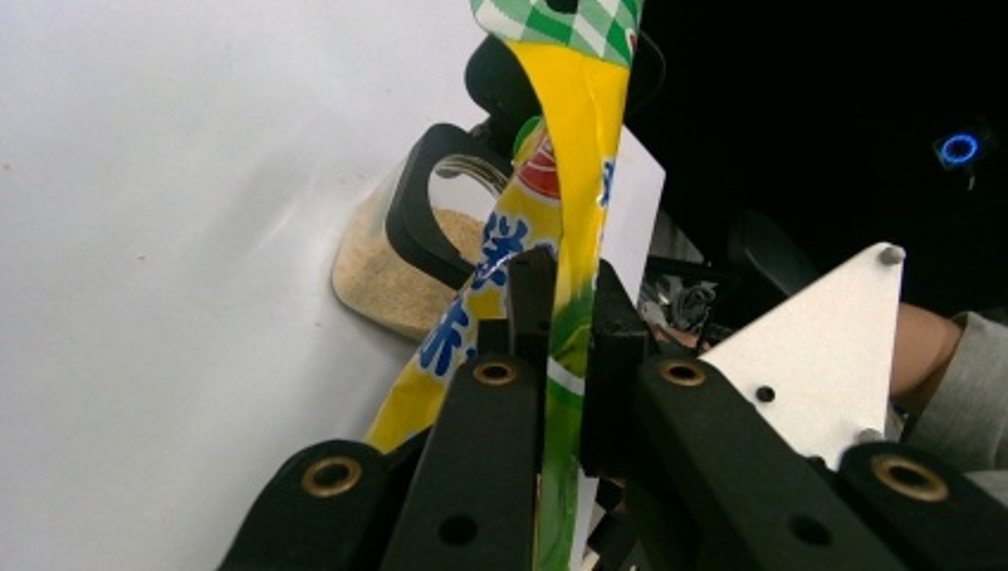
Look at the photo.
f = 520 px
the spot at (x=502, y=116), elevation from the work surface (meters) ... 0.092
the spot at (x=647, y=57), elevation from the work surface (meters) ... 0.157
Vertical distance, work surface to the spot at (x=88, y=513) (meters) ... 0.000
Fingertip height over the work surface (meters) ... 0.170
